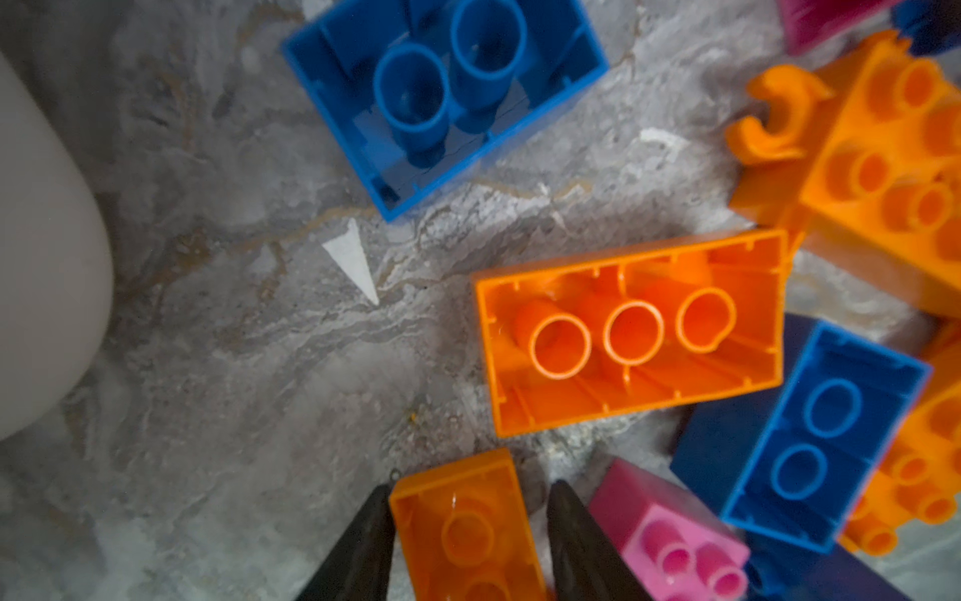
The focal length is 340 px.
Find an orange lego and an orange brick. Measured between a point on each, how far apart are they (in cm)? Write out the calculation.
Orange lego: pixel (645, 326), depth: about 7.3 cm
Orange brick: pixel (852, 174), depth: about 6.8 cm
Offset in the image plane: about 4.8 cm
Depth offset = 7.3 - 6.8 = 0.5 cm
Distance = sqrt(offset in the image plane^2 + depth offset^2) = sqrt(4.8^2 + 0.5^2) = 4.8 cm
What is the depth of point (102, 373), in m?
0.085
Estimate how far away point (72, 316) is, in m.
0.066
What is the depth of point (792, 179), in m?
0.074
